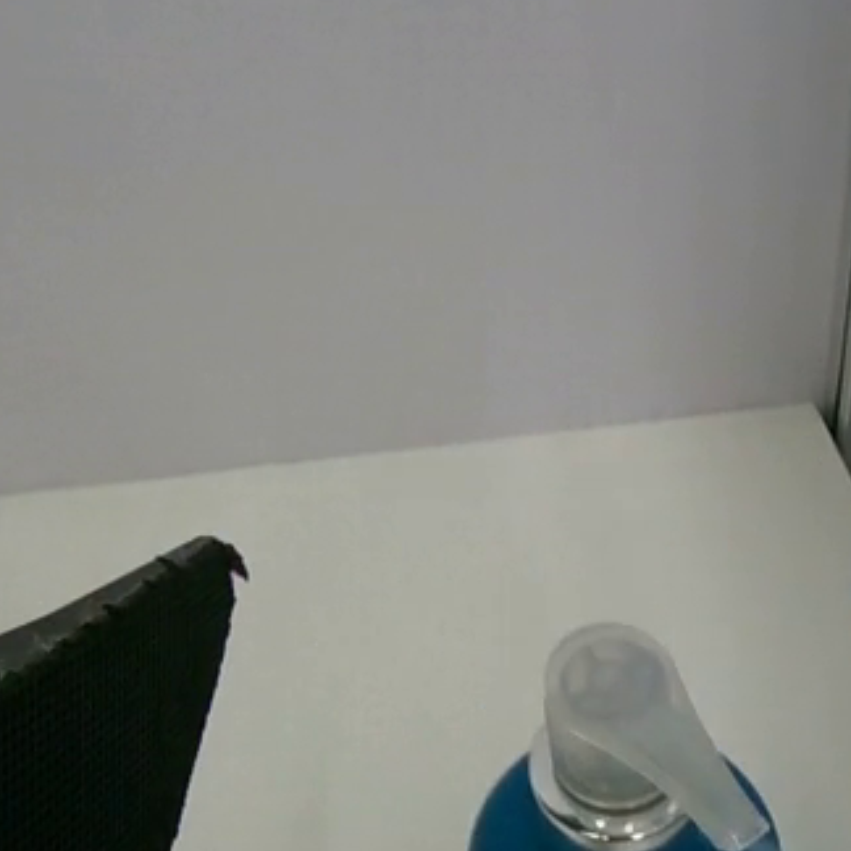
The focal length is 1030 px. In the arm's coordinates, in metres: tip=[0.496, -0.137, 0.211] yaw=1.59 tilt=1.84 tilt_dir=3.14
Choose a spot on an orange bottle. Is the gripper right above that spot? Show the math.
Orange bottle: pixel (626, 849)
Spot straight below the gripper: (555, 673)
Offset right in the picture ~ 0.010 m
Offset up in the picture ~ -0.018 m
Picture right, in the arm's axes = (cos(yaw), sin(yaw)) = (cos(1.59), sin(1.59)) = (-0.019, 1.000)
Picture up, in the arm's axes = (-sin(yaw), cos(yaw)) = (-1.000, -0.019)
Move = offset right * picture right + offset up * picture up = 0.010 * (-0.019, 1.000) + (-0.018) * (-1.000, -0.019) = (0.018, 0.010) m
Target = tip + move = (0.496, -0.137) + (0.018, 0.010) = (0.514, -0.127) m
Length of the move = sqrt(0.018**2 + 0.010**2) = 0.021 m
Lined up (within 0.02 m)? 0.021 >= 0.02, so no
